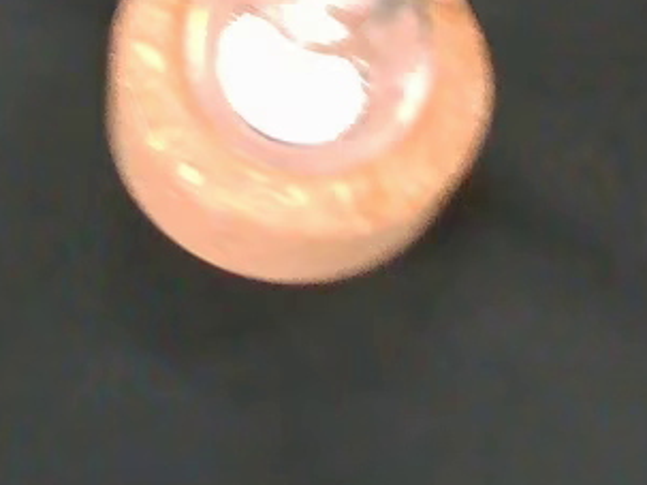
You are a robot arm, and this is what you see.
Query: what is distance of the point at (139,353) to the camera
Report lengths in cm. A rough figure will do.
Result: about 27 centimetres
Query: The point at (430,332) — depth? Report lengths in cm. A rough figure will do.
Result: about 28 centimetres
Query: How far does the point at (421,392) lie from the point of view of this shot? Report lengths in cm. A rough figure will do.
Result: about 28 centimetres
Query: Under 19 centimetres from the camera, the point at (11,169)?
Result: no
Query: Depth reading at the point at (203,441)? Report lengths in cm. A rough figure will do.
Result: about 26 centimetres
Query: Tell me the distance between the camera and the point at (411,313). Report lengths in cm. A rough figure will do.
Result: about 28 centimetres
